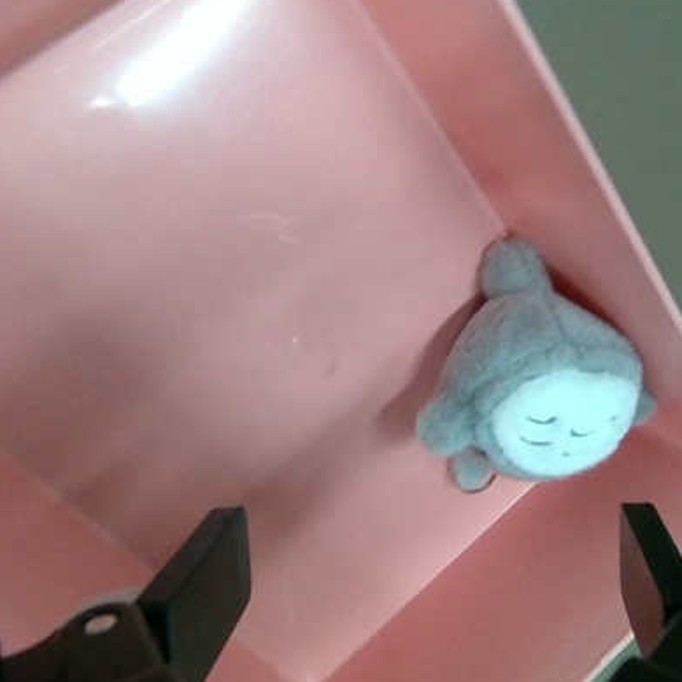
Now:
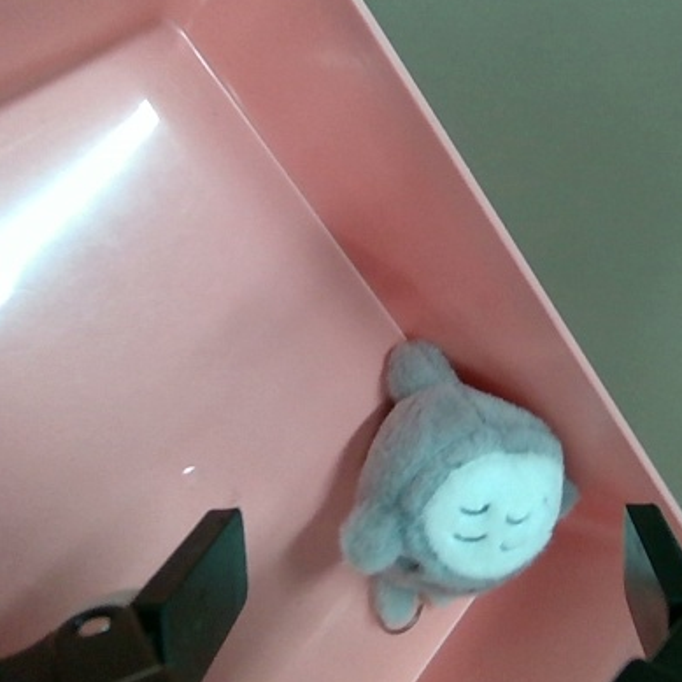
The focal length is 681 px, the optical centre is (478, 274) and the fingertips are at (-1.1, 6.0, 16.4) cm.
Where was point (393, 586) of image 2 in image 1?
[467, 461]
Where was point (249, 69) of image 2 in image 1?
out of view
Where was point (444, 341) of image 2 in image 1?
[542, 242]
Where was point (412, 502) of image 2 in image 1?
[483, 404]
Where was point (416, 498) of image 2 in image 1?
[487, 401]
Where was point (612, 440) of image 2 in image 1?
out of view
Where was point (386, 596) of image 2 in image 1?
[461, 466]
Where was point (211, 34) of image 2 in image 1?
out of view
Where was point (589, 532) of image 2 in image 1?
[662, 440]
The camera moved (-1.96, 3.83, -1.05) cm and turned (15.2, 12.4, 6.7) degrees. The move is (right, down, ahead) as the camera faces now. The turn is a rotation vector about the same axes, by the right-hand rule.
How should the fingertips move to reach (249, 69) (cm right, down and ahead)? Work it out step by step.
Match in image 1: out of view, so can't triangulate
Estimated depth ≈ 26.3 cm
Right of the camera = (x − centre x) × depth ÷ focal length = (249 − 478) × 26.3 ÷ 681 = -8.8 cm
Down from the camera = (y − centre y) × depth ÷ focal length = (69 − 274) × 26.3 ÷ 681 = -7.9 cm
From the fingertips = (right, down, depth) − fingertips = (-8.8, -7.9, 26.3) − (-1.1, 6.0, 16.4) = (-7.7, -13.9, 9.9) cm
Would the fingertips close on that exact spot? no
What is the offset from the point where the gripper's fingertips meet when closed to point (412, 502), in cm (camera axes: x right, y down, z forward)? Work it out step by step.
Match in image 1: (483, 404)
Lens distortion: small
Without the rotation = (483, 404) rotated by (-15.2, -12.4, -6.7) degrees = (355, 619)
Shift in y = 619 − 502 = 117 px
Pixels from centre = 619 − 274 = 345 px
Depth = (focal length × move down − pixels from centre × move ahead) ÷ shift = (681 × 3.83 − 345 × (-1.05)) ÷ 117 = (2608.23 − (-362.25)) ÷ 117 = 2970.48 ÷ 117 = 25.4 cm
Right of the camera = (x − centre x) × depth ÷ focal length = (412 − 478) × 25.4 ÷ 681 = -2.5 cm
Down from the camera = (y − centre y) × depth ÷ focal length = (502 − 274) × 25.4 ÷ 681 = 8.5 cm
From the fingertips = (right, down, depth) − fingertips = (-2.5, 8.5, 25.4) − (-1.1, 6.0, 16.4) = (-1.4, 2.5, 9.0) cm
Would the fingertips close on that exact spot? no
